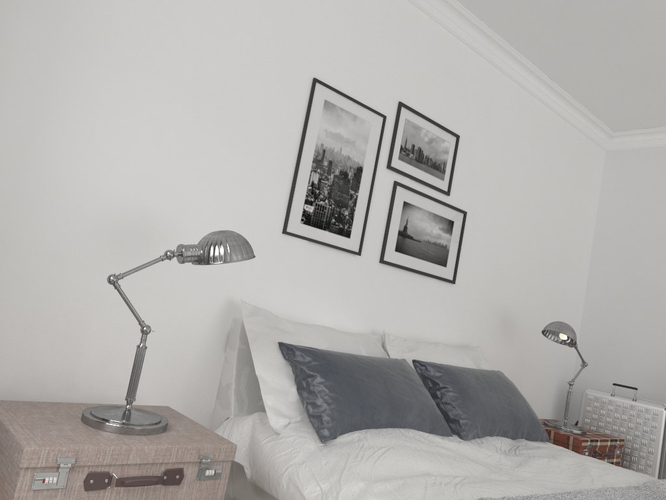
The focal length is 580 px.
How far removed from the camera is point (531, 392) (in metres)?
4.50

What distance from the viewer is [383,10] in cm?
324

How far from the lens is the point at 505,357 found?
4.23m

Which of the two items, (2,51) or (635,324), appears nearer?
(2,51)

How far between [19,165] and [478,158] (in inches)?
111

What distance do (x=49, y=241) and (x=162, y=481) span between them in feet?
3.28

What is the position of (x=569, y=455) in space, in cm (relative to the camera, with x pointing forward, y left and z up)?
(276, -113, -98)

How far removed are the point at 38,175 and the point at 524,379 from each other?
3.67 meters

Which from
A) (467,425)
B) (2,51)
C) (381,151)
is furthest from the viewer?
(381,151)

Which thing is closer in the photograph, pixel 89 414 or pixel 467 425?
pixel 89 414

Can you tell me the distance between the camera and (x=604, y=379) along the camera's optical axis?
4762 mm

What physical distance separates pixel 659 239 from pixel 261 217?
3550 millimetres

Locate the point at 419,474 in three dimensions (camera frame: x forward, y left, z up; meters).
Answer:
(2.06, -0.31, -0.80)

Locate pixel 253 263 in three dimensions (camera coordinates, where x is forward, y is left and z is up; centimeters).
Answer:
(274, 38, -7)

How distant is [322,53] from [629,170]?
3.31 metres

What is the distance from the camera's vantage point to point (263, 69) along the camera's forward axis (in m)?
2.73

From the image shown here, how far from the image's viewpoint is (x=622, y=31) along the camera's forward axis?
3509mm

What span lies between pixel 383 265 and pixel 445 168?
2.64 ft

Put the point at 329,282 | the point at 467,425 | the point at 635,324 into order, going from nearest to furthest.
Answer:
the point at 467,425, the point at 329,282, the point at 635,324

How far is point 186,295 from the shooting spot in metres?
2.52

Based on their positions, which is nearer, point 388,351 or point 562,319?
point 388,351

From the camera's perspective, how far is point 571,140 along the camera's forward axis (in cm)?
474

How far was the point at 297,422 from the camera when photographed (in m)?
2.31
